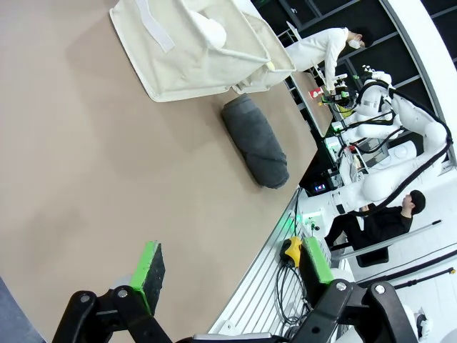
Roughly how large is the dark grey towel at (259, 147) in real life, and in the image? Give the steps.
Real size ~ 20.4 cm
Edge pixels: (234, 100), (280, 186)
Size in pixels = sqrt((280 - 234)**2 + (186 - 100)**2) = 98 px
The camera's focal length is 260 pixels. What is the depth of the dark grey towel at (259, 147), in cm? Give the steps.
Depth = focal length * real size / size in pixels = 260 * 20.4 / 98 = 54.1 cm
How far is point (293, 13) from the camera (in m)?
3.290
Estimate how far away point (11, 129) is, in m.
0.200
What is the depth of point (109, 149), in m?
0.300
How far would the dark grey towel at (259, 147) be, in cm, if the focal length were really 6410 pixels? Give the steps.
Depth = focal length * real size / size in pixels = 6410 * 20.4 / 98 = 1334.3 cm
